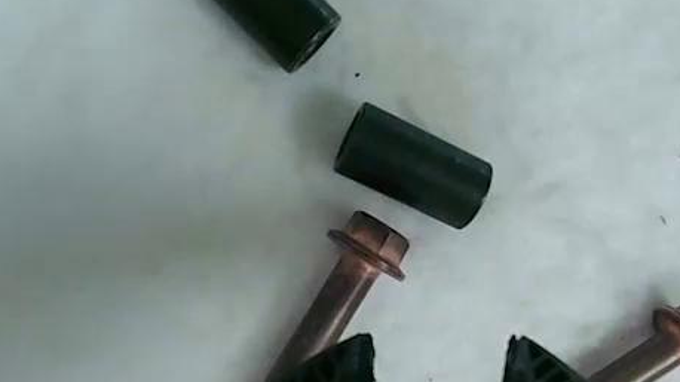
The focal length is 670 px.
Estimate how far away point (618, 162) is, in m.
0.182
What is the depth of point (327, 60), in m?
0.162
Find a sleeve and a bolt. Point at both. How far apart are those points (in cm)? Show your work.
Sleeve: pixel (413, 165), depth ≈ 15.1 cm
Bolt: pixel (328, 311), depth ≈ 15.7 cm
Offset across the image ≈ 3.9 cm
Depth offset = 15.7 − 15.1 = 0.6 cm
Straight-line distance = √(offset across the image² + depth offset²) = √(3.9² + 0.6²) = 3.9 cm
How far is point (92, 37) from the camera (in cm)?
14.9
